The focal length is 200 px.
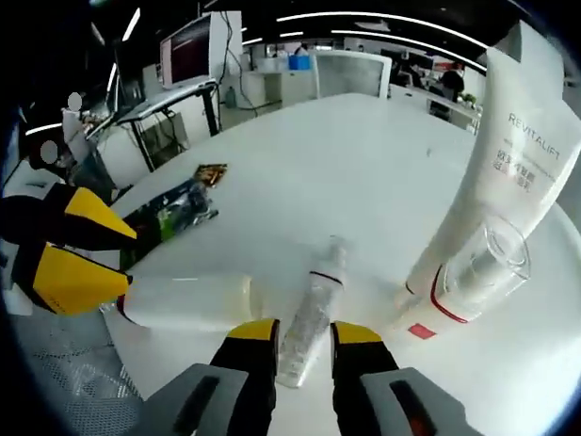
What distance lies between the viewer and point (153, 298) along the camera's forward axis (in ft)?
0.380

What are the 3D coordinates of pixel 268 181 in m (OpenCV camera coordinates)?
(-0.030, -0.051, 0.272)

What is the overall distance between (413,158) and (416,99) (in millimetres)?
2039

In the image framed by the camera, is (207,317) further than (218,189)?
No

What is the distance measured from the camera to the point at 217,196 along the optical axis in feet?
0.840

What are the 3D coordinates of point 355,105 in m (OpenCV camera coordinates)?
(0.223, -0.406, 0.605)

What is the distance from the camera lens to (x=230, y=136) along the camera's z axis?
41.5cm

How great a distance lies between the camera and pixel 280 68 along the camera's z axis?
238.1cm

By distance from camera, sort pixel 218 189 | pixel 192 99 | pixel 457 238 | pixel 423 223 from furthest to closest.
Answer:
pixel 192 99, pixel 218 189, pixel 423 223, pixel 457 238

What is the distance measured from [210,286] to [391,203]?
8.73 inches

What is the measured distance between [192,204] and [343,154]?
0.823ft

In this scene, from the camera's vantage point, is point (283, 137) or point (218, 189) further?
point (283, 137)

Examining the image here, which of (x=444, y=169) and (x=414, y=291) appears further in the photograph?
(x=444, y=169)

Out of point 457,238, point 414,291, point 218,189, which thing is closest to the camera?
point 457,238

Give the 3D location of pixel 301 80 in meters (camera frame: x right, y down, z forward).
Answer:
(0.119, -1.894, 2.260)

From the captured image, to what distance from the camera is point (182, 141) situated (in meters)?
1.642

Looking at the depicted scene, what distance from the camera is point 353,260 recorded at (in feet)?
0.579

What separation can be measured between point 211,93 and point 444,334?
86.8 cm

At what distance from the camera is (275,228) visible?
0.210 meters

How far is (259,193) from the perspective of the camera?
254 millimetres

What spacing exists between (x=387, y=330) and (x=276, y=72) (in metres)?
3.297

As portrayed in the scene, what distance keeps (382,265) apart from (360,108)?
605mm

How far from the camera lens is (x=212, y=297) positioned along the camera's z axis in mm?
118
